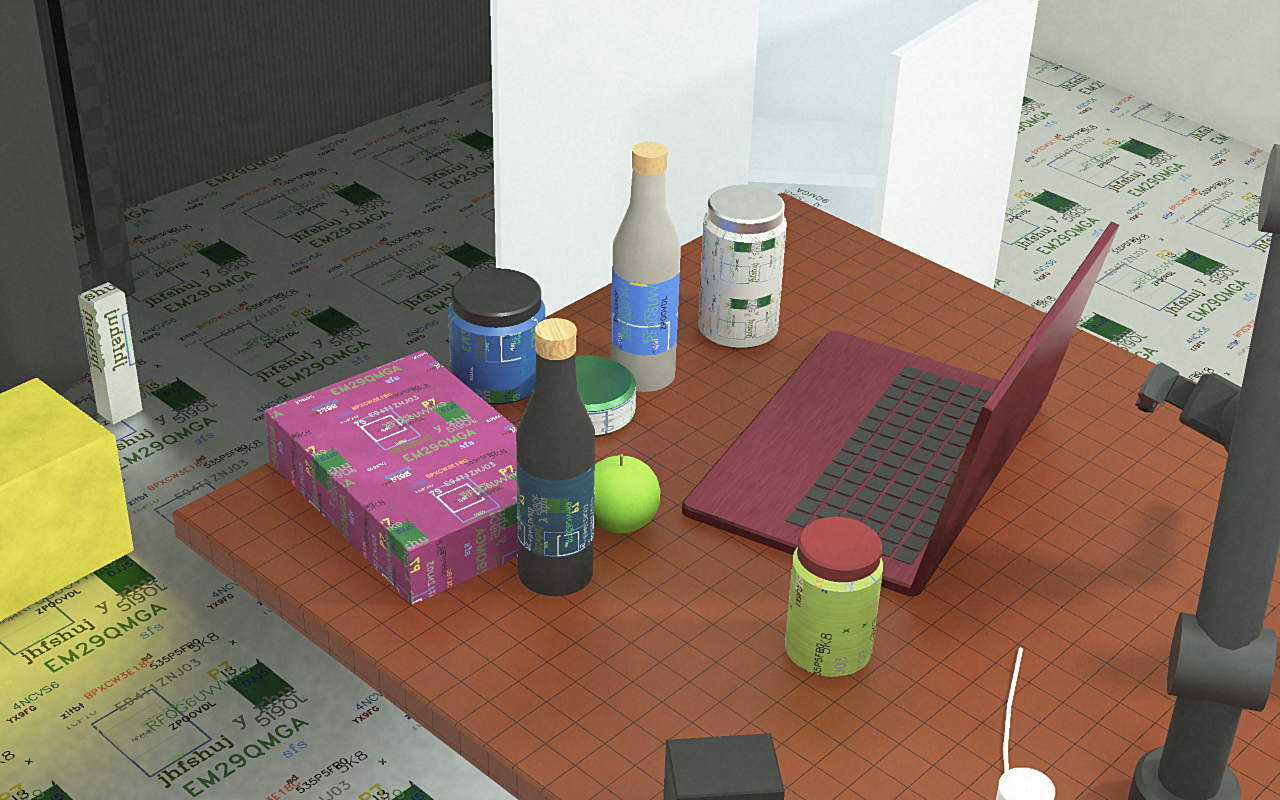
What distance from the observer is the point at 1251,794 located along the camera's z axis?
1.345 metres

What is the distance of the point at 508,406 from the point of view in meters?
1.707

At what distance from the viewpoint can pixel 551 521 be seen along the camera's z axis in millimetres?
1455

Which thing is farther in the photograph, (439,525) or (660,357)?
(660,357)

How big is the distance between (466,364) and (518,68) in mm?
823

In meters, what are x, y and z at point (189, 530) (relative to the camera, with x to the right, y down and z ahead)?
(-0.370, 0.107, 1.565)

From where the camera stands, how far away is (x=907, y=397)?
1712 mm

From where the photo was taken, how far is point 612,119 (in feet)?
8.028

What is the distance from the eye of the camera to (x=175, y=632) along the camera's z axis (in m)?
2.636

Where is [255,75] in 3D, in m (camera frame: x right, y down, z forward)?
(-0.738, -0.623, 3.656)

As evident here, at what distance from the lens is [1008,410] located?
147.7cm

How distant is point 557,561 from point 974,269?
1.167m

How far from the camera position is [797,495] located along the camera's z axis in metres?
1.593

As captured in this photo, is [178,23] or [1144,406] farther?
[178,23]

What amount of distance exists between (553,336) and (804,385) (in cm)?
40.5

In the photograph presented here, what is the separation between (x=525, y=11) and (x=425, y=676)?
1.171 meters

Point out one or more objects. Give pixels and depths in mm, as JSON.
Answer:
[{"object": "bottle", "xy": [555, 471], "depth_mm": 1428}]

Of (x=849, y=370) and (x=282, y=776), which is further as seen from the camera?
(x=282, y=776)
